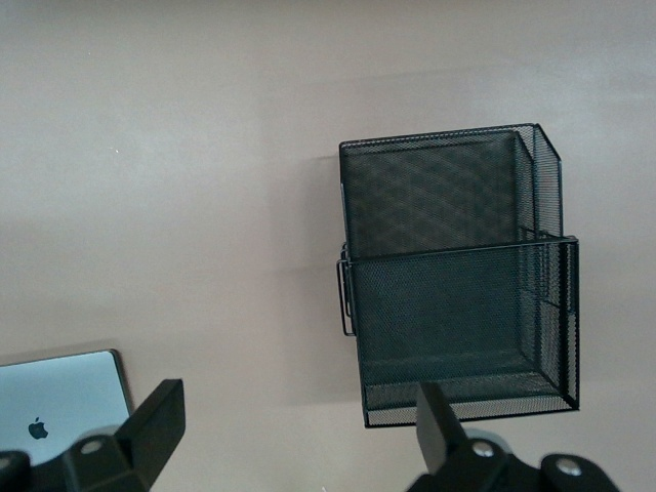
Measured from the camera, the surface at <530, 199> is 51.5 cm away.
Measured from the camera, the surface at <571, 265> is 42.9 cm away.
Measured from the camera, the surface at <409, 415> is 46.8 cm away.
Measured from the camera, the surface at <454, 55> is 53.3 cm away.
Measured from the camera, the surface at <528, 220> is 52.6 cm away.
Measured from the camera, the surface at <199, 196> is 57.1 cm away.
